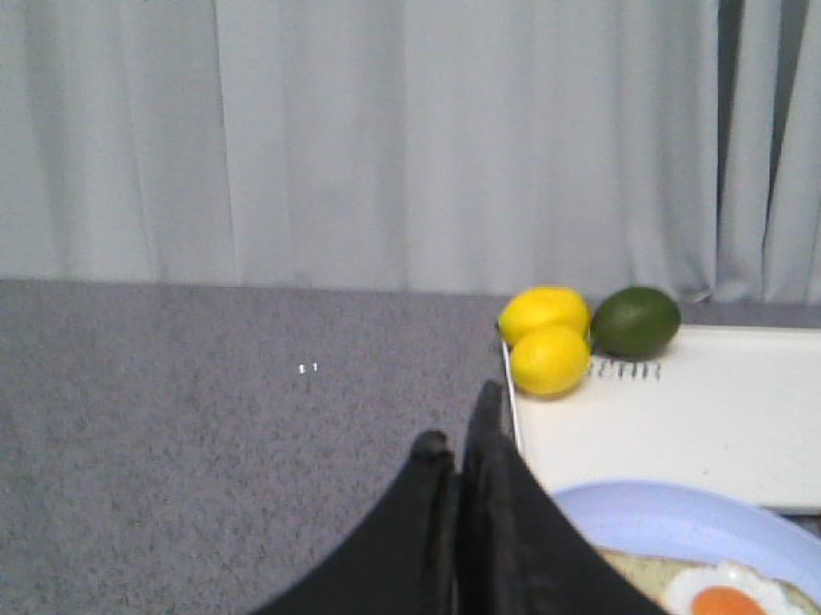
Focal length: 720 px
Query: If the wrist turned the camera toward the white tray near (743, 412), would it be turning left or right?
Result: right
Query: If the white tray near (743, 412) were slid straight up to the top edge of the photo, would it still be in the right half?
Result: yes
